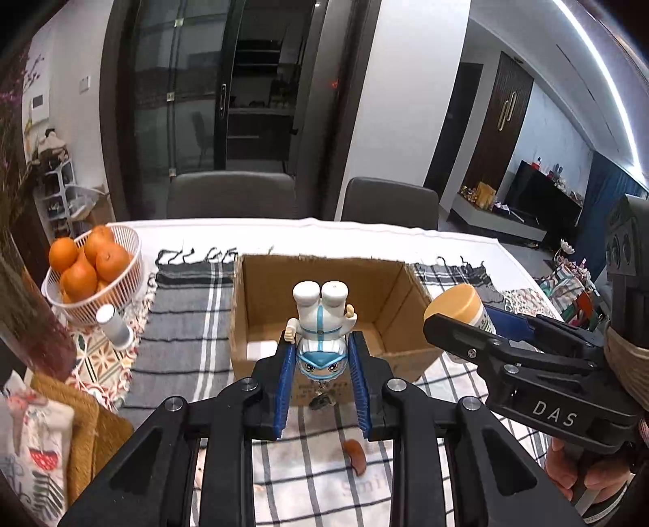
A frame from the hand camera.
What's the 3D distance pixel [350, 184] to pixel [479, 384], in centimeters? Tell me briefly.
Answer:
The distance from pixel [350, 184] to pixel [479, 384] is 64.4 cm.
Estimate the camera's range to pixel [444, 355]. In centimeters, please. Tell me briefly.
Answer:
Seen from the camera, pixel [444, 355] lies at a depth of 41.3 cm.
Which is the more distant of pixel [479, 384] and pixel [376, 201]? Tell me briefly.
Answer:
Between pixel [479, 384] and pixel [376, 201], the greater distance from the camera belongs to pixel [376, 201].
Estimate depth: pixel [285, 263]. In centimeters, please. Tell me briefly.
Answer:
Relative to the camera, pixel [285, 263] sits at a depth of 31.8 cm.
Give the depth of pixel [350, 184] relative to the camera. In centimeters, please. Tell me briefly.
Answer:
Pixel [350, 184] has a depth from the camera of 73.6 cm.
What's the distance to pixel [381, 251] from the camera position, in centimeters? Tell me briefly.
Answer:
The camera is separated from pixel [381, 251] by 63.4 cm.
